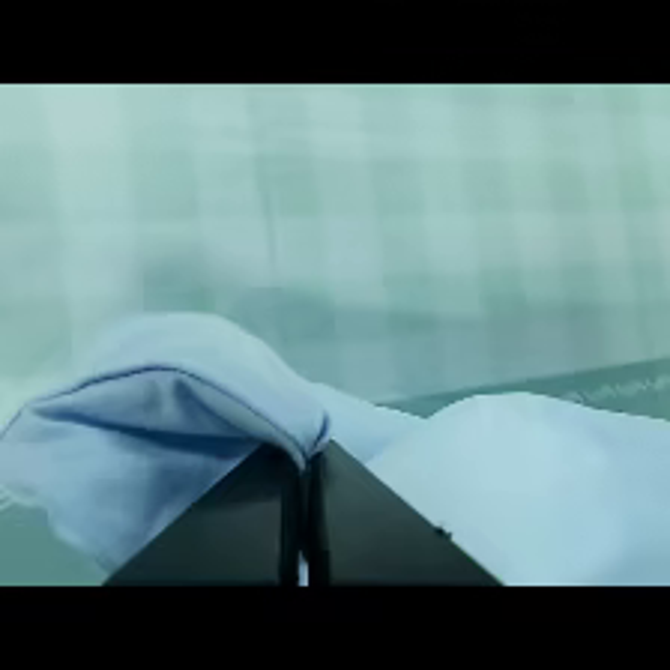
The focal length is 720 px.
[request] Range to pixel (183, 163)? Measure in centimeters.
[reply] approximately 40.1 cm
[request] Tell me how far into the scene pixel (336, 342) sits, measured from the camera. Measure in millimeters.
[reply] approximately 430 mm
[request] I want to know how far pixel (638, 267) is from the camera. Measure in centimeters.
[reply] approximately 56.5 cm
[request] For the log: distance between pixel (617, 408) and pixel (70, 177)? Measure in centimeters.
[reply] approximately 41.4 cm
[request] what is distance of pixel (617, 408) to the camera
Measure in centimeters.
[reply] approximately 53.9 cm
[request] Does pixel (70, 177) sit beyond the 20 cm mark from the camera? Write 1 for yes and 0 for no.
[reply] 1
